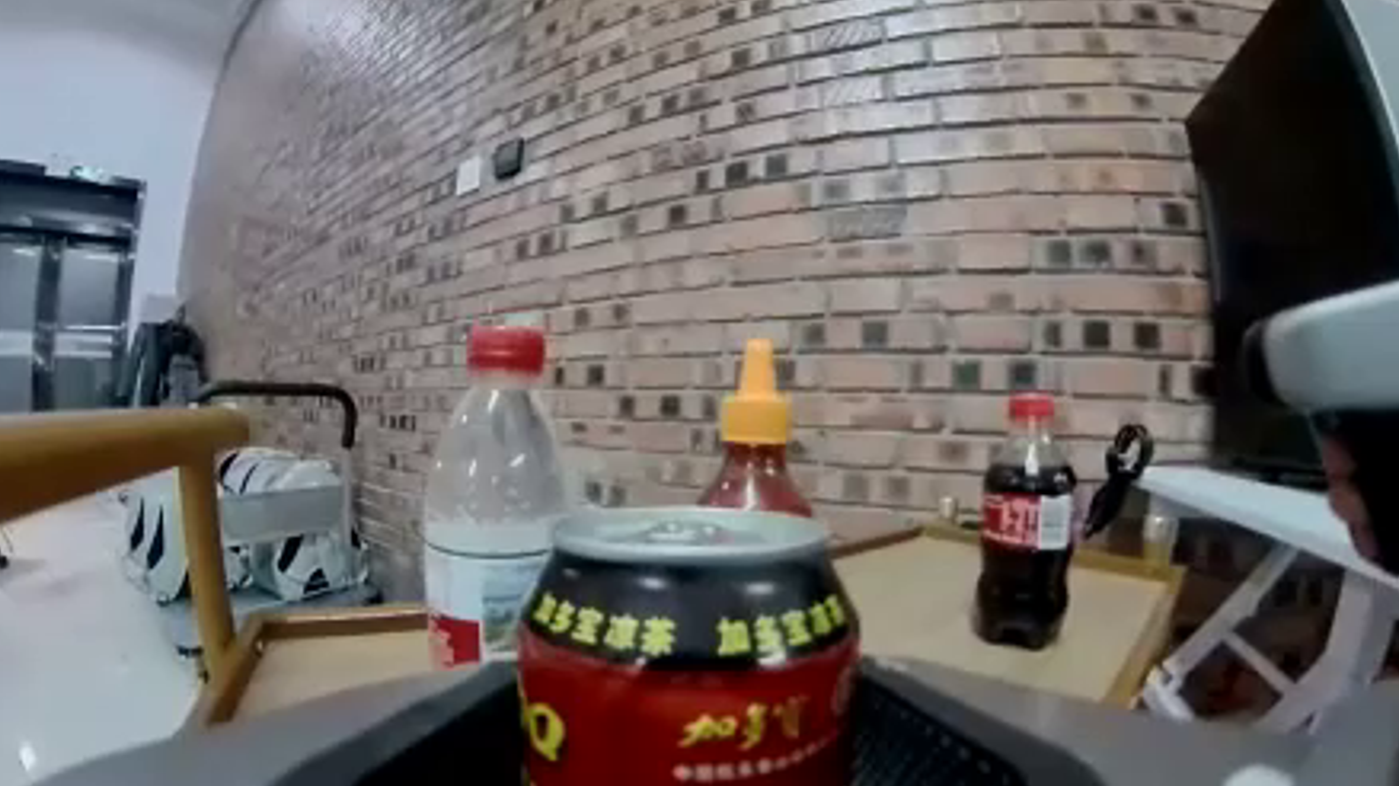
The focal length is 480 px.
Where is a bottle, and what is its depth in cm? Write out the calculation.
Pixel: (499, 484)
Endpoints: (426, 493), (566, 500)
Size in pixels = sqrt((566 - 426)^2 + (500 - 493)^2) = 140 px
Actual size: about 5.7 cm
Distance from the camera = focal length * actual size / size in pixels = 480 * 5.7 / 140 = 19.5 cm
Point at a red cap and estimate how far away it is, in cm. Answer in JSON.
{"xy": [490, 346], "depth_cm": 18.6}
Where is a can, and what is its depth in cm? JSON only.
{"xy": [681, 643], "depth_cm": 7.9}
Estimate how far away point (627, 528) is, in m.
0.096
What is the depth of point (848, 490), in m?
0.730
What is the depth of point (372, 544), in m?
1.456
